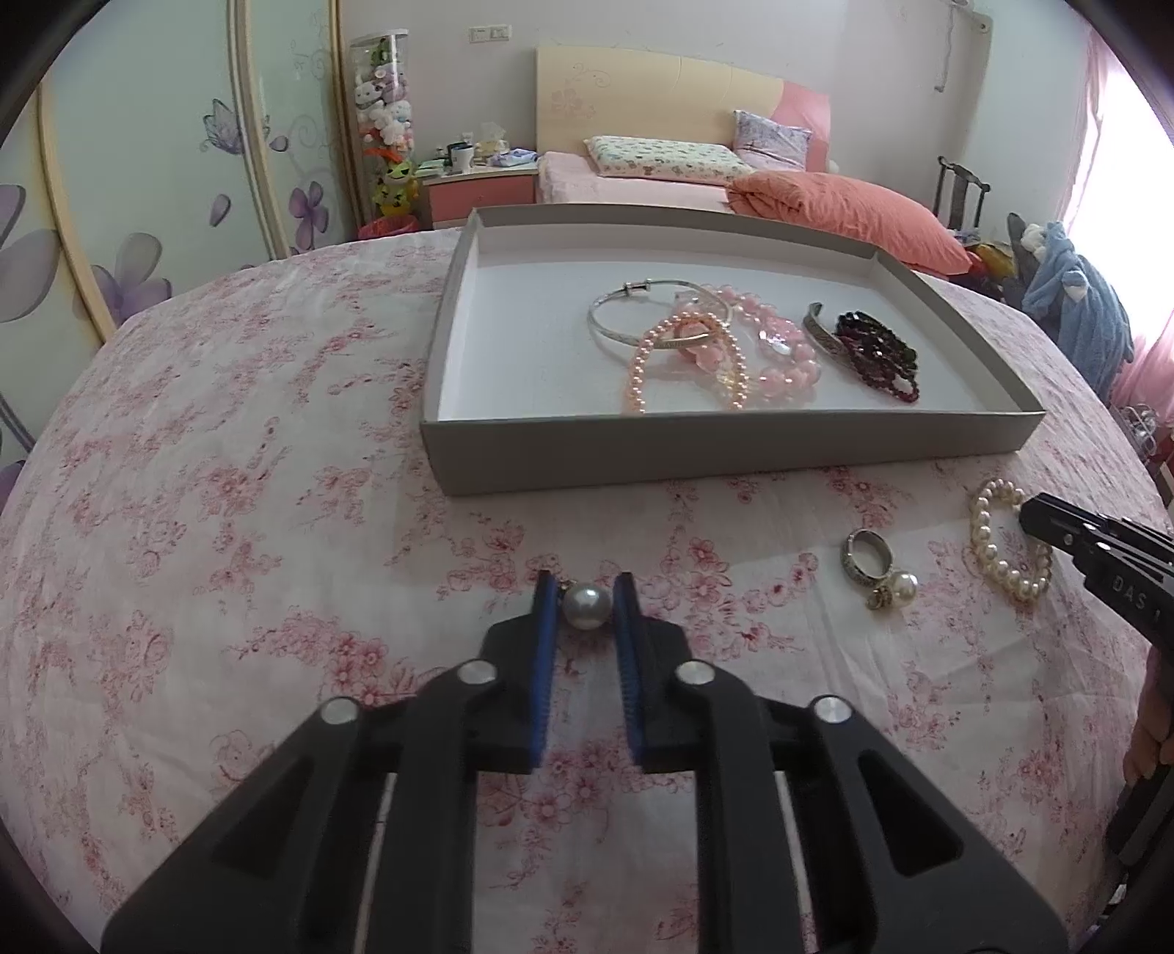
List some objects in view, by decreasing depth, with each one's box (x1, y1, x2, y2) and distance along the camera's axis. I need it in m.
1. floral pillow: [734, 110, 814, 171]; 1.562 m
2. pink nightstand: [420, 163, 537, 229]; 1.547 m
3. floral pillow: [584, 136, 753, 186]; 1.407 m
4. coral pink pillow: [727, 172, 971, 276]; 0.906 m
5. pink crystal bracelet: [673, 285, 822, 400]; 0.190 m
6. gray white box: [421, 205, 1045, 495]; 0.182 m
7. pink pearl bracelet: [625, 312, 750, 413]; 0.177 m
8. silver ring: [841, 528, 894, 587]; 0.134 m

